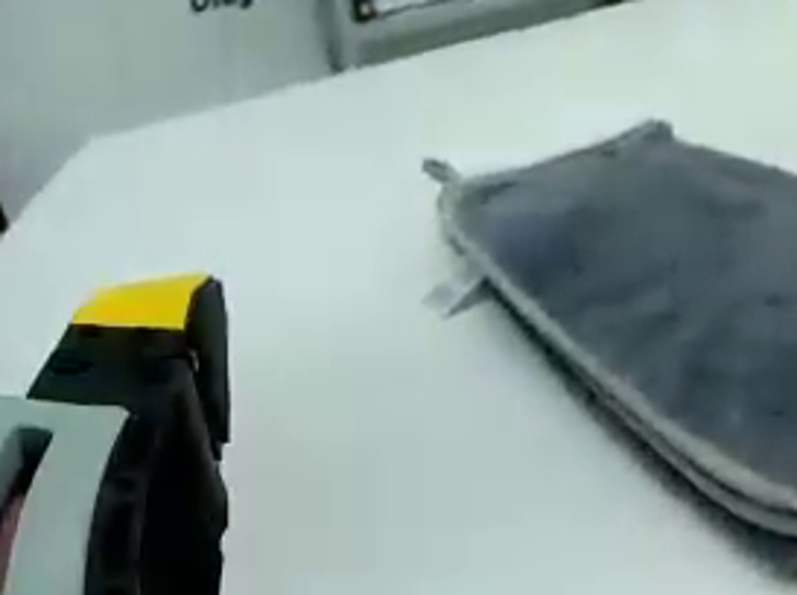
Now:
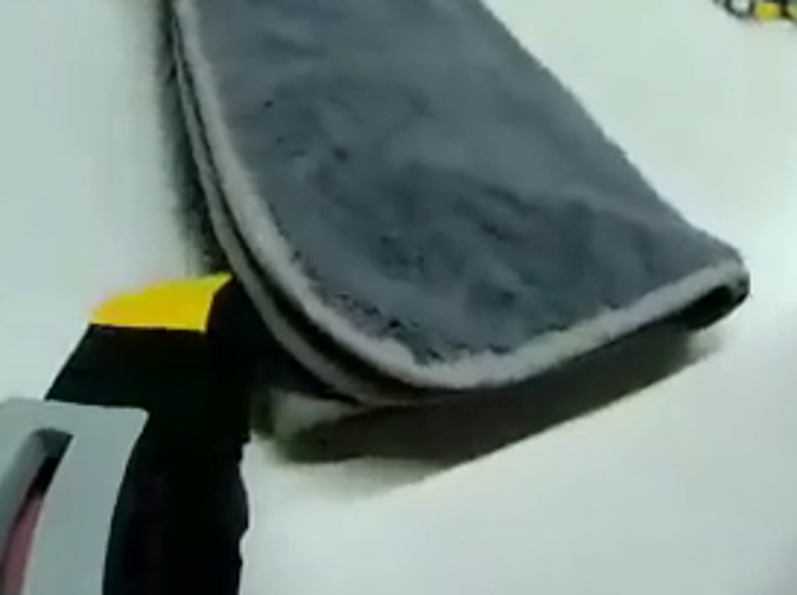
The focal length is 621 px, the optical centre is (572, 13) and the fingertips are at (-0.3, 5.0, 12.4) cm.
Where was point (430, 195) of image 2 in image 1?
out of view
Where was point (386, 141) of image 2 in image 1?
[776, 348]
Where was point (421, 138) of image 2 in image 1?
out of view
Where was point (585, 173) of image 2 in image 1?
out of view
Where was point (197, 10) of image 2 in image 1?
[576, 339]
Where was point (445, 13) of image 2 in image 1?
[745, 199]
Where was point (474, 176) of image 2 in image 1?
out of view
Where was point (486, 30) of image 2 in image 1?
[783, 190]
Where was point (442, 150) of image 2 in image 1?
out of view
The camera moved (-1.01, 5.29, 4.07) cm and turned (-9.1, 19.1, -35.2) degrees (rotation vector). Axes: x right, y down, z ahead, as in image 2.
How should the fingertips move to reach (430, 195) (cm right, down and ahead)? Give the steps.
Same point in image 1: out of view, so can't triangulate
Depth by eye: about 15.9 cm
Right of the camera: about -3.8 cm
Down from the camera: about 4.9 cm
Offset = (right, down, depth) - fingertips = (-3.8, 4.9, 15.9) - (-0.3, 5.0, 12.4) = (-3.5, -0.1, 3.5) cm
Between the fingers? no
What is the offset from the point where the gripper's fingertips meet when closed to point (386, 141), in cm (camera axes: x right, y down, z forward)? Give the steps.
Same point in image 1: (776, 348)
Lens distortion: too large to triangulate
Depth by eye: about 17.1 cm
Right of the camera: about -5.4 cm
Down from the camera: about 3.7 cm
Offset = (right, down, depth) - fingertips = (-5.4, 3.7, 17.1) - (-0.3, 5.0, 12.4) = (-5.1, -1.3, 4.7) cm
Between the fingers? no
